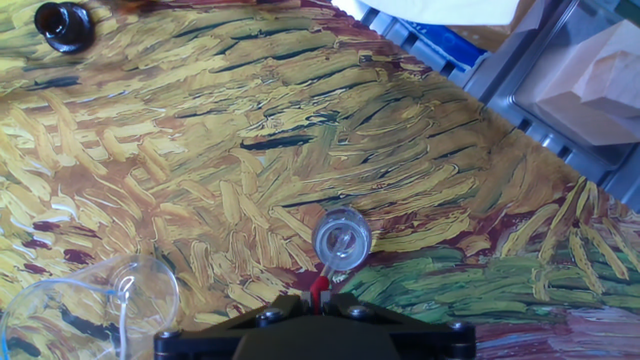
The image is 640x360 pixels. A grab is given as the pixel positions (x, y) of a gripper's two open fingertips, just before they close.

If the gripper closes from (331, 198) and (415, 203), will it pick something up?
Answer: No

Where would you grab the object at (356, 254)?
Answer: [[301, 232], [383, 241]]

